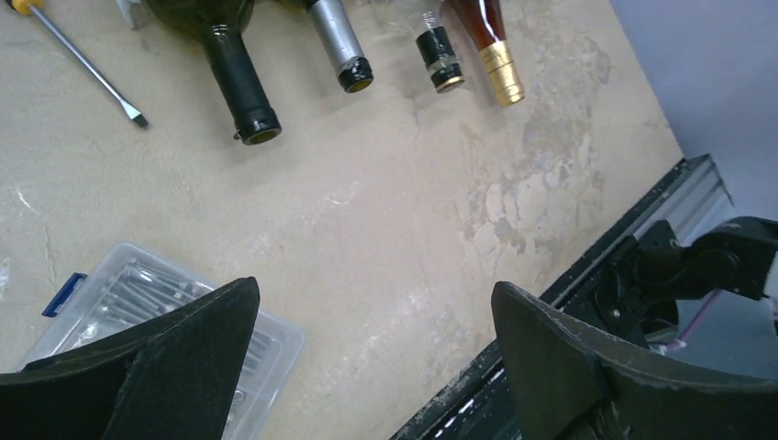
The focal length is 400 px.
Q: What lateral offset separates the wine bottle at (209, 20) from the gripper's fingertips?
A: It's 11.7cm left.
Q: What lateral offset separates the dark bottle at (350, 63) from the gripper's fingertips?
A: It's 2.8cm left.
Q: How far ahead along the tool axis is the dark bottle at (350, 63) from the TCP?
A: Approximately 21.9cm.
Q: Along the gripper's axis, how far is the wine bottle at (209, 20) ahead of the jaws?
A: It's 19.6cm.
